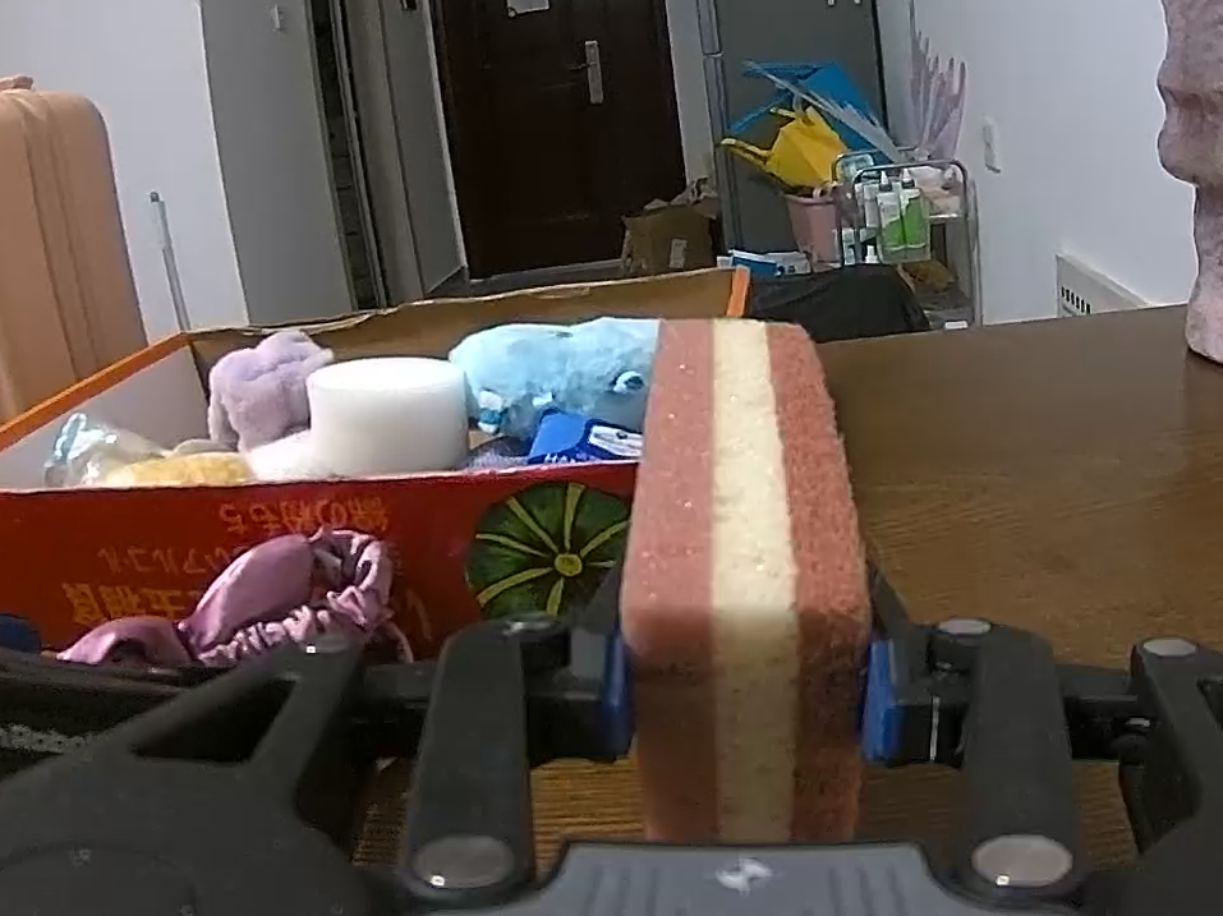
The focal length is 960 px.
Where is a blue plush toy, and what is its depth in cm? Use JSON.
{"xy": [592, 367], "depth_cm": 32.2}
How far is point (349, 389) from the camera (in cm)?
31.8
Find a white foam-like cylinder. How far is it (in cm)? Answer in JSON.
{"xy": [378, 414], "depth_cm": 31.4}
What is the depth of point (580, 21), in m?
4.51
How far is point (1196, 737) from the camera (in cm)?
7.0
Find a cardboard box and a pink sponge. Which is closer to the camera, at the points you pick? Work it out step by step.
Cardboard box: at (74, 557), depth: about 26.6 cm
Pink sponge: at (748, 616), depth: about 10.5 cm
Depths: 10.5 < 26.6
Closer: pink sponge
